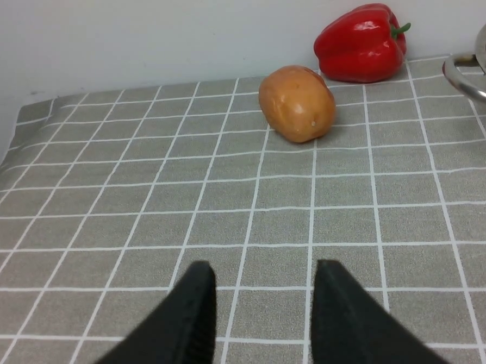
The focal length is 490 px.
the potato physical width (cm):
6.0
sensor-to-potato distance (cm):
41.3
